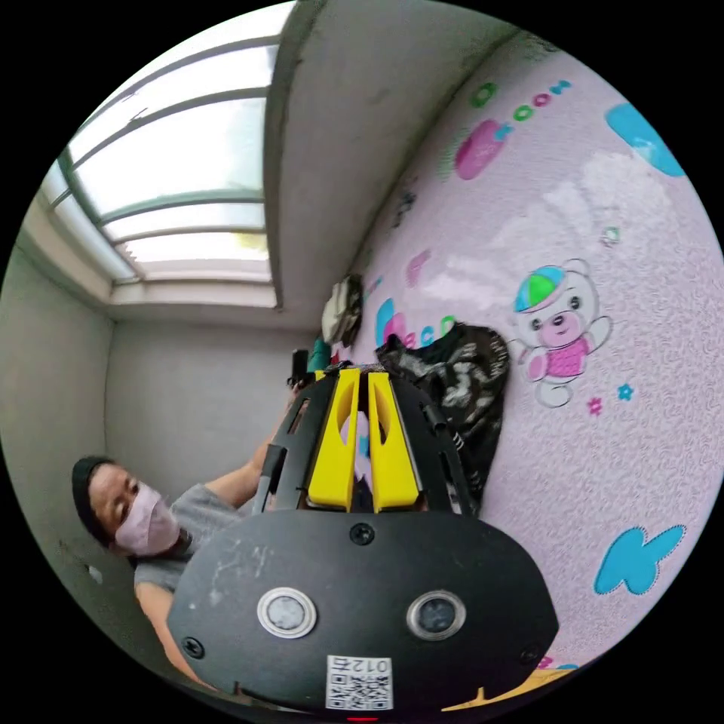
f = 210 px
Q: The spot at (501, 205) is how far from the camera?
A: 223 mm, roughly.
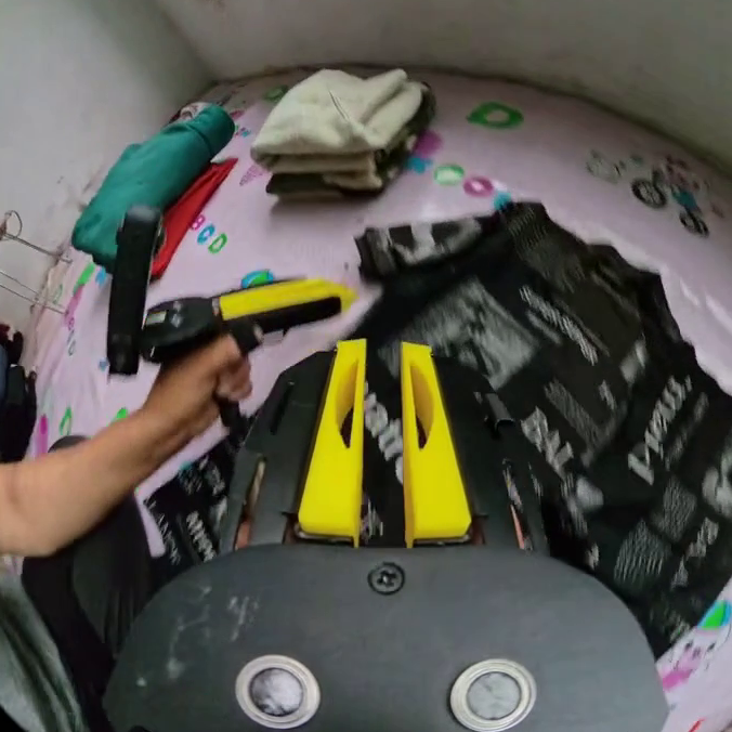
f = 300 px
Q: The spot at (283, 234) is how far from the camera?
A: 444 mm, roughly.
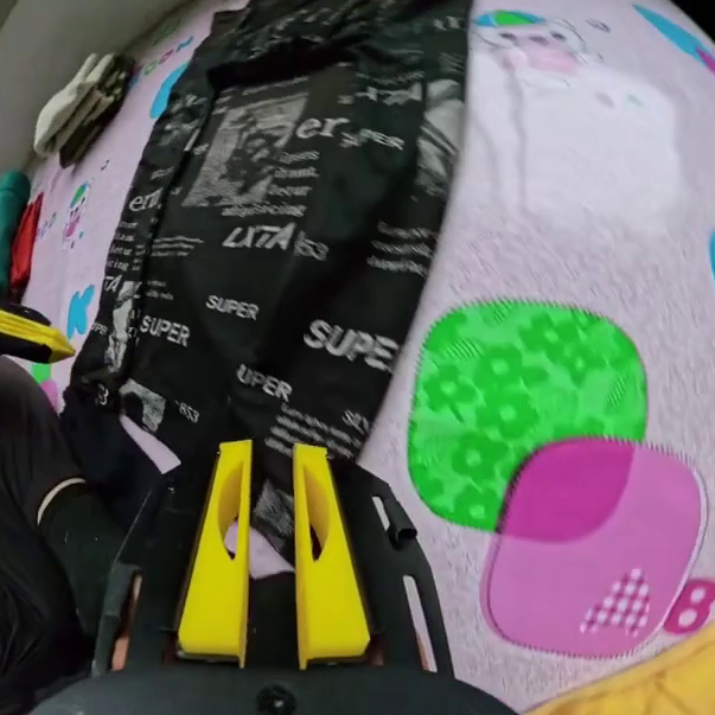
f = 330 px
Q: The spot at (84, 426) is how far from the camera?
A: 327 mm, roughly.
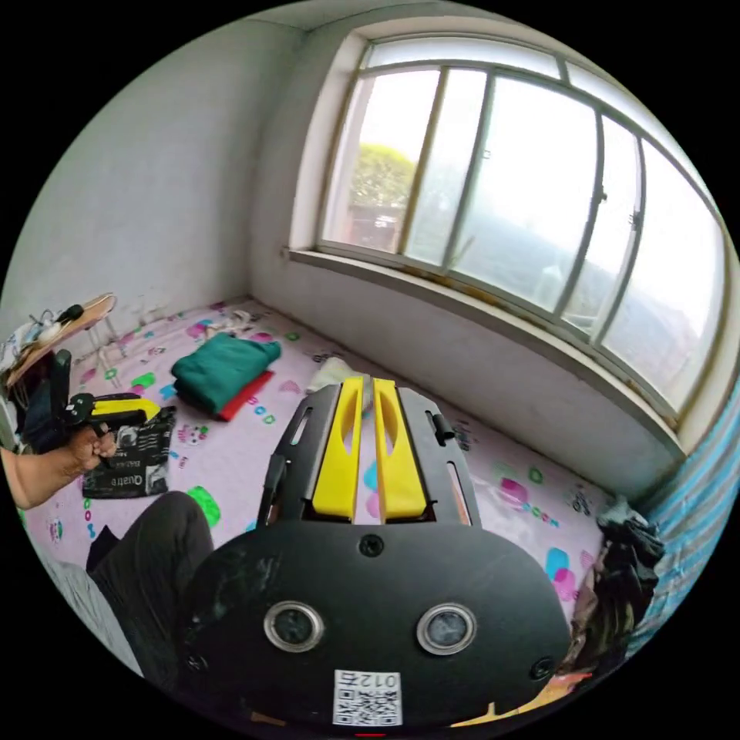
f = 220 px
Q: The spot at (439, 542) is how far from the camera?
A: 44 mm, roughly.
